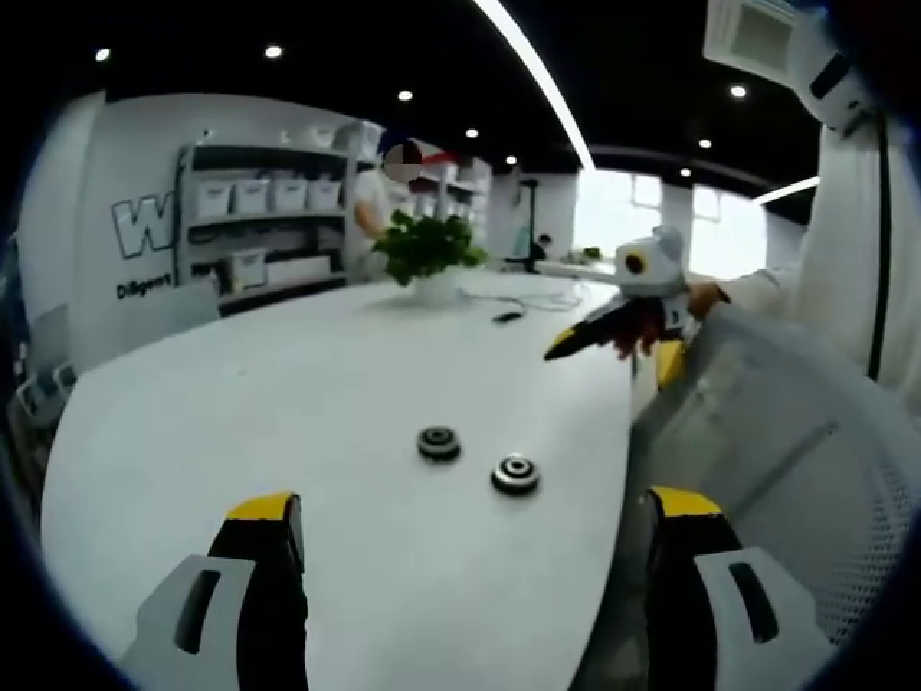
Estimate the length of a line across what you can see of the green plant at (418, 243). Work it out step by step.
Actual size ≈ 26.9 cm
Edges: (384, 253), (469, 229)
Apparent size = √((469 - 384)² + (253 - 229)²) = 88 px
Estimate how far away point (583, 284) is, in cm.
163.7
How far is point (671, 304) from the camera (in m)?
0.267
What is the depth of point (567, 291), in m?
1.367
